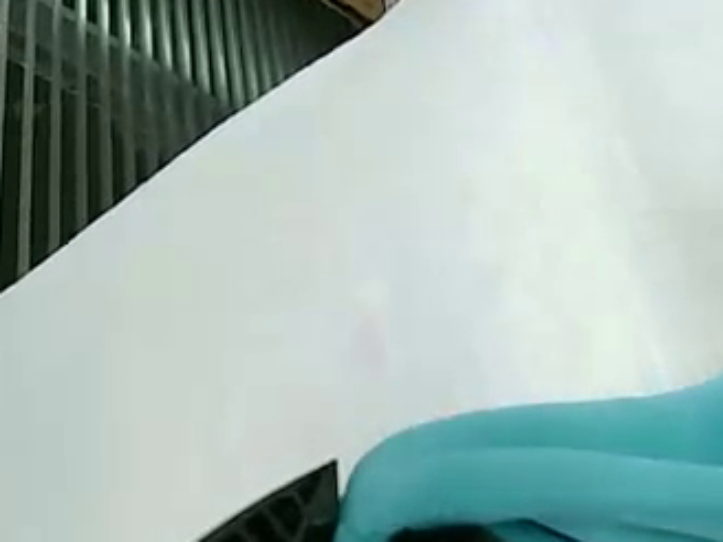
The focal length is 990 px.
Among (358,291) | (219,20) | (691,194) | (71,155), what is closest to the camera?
(691,194)

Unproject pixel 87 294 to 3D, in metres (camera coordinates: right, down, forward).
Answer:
(-0.142, 0.013, 0.527)

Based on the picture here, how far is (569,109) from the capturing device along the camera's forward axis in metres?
0.36

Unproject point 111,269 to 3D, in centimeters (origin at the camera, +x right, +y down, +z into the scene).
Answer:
(-12.8, 0.0, 52.0)

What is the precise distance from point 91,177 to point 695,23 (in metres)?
0.61

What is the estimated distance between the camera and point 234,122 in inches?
19.55

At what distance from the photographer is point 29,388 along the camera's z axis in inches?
20.93

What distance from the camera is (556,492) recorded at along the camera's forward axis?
0.404 ft

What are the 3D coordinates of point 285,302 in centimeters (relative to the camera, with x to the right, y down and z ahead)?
(-3.2, 1.4, 42.1)

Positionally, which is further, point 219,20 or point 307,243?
point 219,20

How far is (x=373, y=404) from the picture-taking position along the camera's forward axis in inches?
14.44

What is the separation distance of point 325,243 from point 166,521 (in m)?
0.14

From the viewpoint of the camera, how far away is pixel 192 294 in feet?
1.53

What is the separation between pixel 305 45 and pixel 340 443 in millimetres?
914

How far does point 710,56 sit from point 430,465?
25.2cm

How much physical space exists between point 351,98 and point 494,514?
342mm

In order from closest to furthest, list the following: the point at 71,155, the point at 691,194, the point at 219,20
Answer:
the point at 691,194, the point at 71,155, the point at 219,20

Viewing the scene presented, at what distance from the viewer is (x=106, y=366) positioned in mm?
492

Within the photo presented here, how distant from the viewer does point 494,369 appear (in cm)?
33.7

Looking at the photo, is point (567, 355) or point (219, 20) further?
point (219, 20)

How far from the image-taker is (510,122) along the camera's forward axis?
1.241ft

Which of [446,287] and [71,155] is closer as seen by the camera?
[446,287]

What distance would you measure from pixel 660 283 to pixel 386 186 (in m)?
0.14
